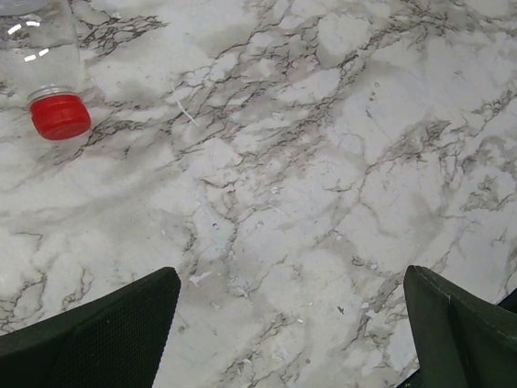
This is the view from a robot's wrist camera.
- sensor-to-red cap at (59, 112) distance: 243 millimeters.
- gripper advance to level with the bottle at (18, 31): 205 millimeters.
- L/R offset from the jaws to the bottle at (18, 31): 198 millimeters to the left.
